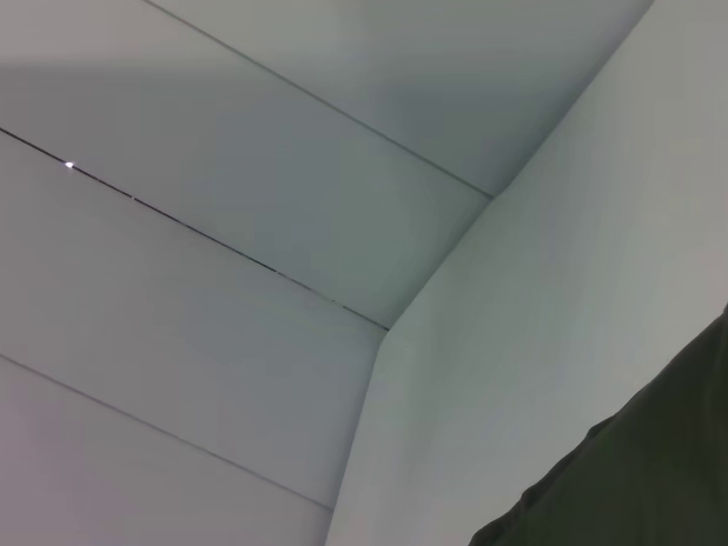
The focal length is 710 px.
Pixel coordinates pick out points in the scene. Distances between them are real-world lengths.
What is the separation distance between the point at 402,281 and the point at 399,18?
46.6 centimetres

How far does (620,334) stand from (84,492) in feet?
2.424

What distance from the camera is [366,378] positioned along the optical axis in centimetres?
126.5

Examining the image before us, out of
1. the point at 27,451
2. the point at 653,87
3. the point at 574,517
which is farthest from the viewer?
the point at 27,451

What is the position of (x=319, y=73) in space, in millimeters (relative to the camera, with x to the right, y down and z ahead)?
(-64, -292, 1048)

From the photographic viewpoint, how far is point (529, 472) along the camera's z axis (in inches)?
22.65

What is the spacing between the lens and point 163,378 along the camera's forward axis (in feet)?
3.614

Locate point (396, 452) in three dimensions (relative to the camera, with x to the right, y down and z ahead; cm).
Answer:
(4.2, 23.5, 93.2)

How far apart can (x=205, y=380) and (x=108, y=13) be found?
0.569m

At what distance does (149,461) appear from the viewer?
1.017 meters

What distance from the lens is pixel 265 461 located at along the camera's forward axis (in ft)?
3.578

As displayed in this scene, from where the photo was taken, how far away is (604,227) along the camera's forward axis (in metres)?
0.675

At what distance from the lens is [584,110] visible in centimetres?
91.1

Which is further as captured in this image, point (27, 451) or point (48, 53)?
point (48, 53)

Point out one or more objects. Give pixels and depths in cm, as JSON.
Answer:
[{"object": "pale panelled wall", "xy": [227, 222], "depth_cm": 127.0}, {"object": "shirt", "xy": [662, 470], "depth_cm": 42.7}]

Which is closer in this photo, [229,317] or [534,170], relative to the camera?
[534,170]

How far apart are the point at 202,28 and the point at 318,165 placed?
10.37 inches

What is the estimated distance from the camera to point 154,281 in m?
1.200
